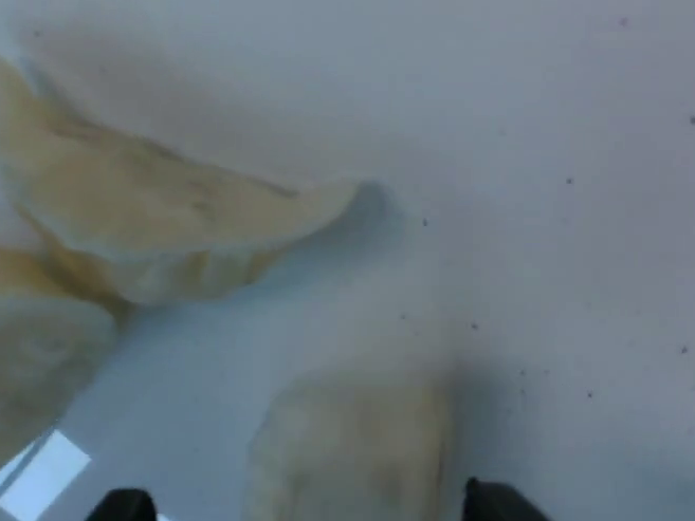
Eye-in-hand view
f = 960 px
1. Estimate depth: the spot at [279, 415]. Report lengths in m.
Approx. 0.153 m.
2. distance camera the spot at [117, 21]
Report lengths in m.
Approx. 0.152 m.
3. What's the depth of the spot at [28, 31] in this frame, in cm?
Approx. 15.5 cm.
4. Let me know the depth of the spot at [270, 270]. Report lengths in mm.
Approx. 153 mm.
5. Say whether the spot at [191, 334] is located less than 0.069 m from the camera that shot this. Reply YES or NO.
NO.
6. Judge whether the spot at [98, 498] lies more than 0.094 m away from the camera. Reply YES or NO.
YES.
